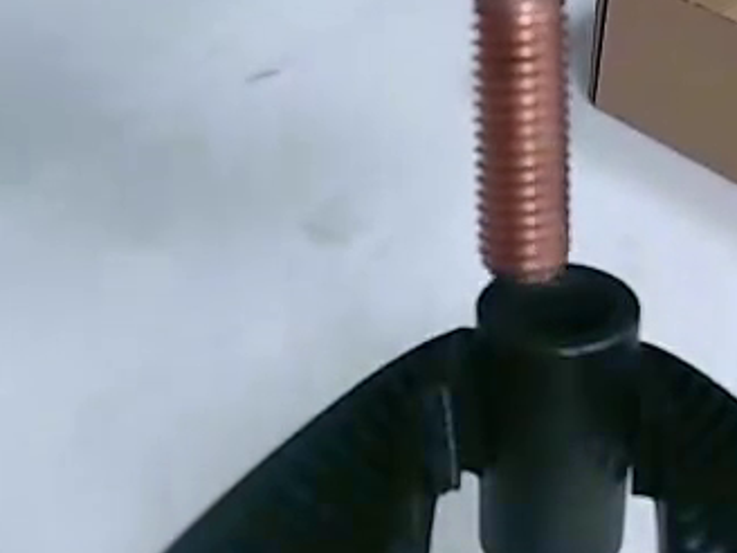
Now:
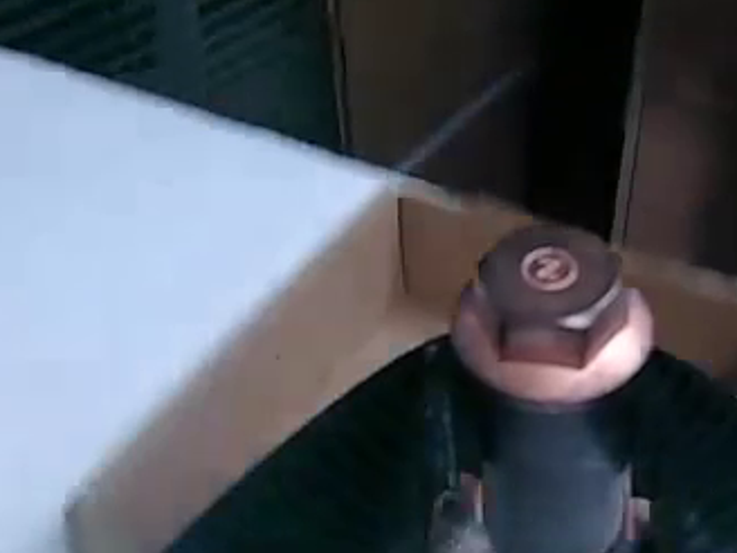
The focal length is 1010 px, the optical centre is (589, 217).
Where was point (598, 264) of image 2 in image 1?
moved
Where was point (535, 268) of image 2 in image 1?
moved
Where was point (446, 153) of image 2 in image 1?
out of view
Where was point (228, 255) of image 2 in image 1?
out of view
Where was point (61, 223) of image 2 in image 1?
out of view
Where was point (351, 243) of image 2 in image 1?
out of view
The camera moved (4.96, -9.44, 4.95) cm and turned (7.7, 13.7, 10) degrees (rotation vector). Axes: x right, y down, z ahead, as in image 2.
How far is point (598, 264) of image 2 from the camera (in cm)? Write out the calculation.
Match in image 1: it moved, so can't triangulate
Depth ≈ 13.1 cm
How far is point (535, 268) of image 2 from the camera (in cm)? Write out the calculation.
Match in image 1: it moved, so can't triangulate
Depth ≈ 12.9 cm
